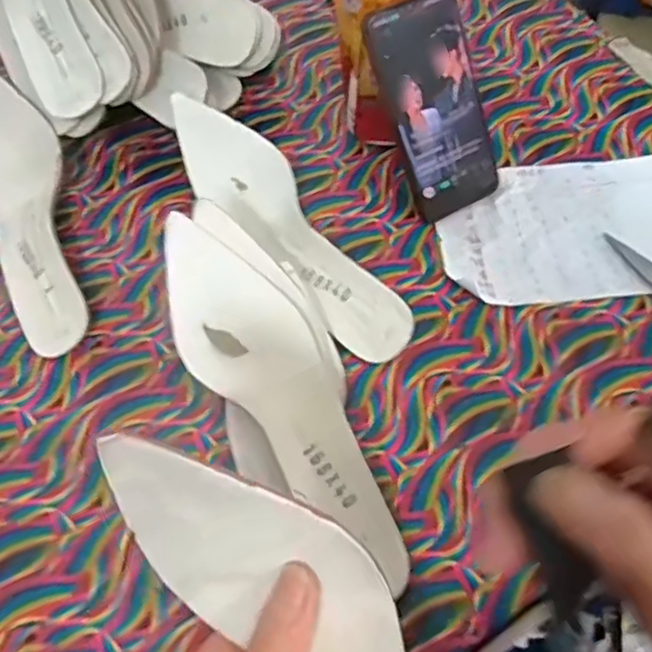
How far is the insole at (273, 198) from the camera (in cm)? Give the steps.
Opposite edges: (170, 102), (408, 343)
True size ≈ 25.7 cm
Size in pixels = √((408 - 170)² + (343 - 102)²) = 339 px
Focal length ≈ 620 px
Distance from the camera = focal length · true size / size in pixels = 620 · 25.7 / 339 = 47.0 cm
